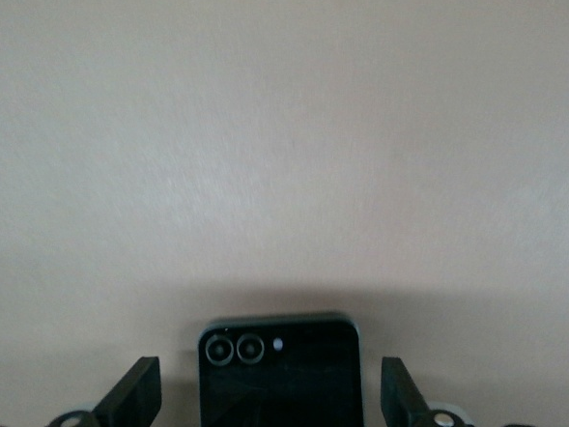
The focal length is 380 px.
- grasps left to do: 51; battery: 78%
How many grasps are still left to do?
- There are 51 grasps left to do.
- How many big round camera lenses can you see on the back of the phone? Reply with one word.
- Two
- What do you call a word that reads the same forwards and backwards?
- A palindrome
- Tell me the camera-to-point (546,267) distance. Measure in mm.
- 176 millimetres
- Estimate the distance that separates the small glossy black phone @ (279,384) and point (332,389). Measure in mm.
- 23 millimetres
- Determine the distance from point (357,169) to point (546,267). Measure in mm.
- 103 millimetres
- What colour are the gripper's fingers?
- Black
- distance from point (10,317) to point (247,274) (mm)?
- 111 millimetres
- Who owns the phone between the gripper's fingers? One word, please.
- Unknown
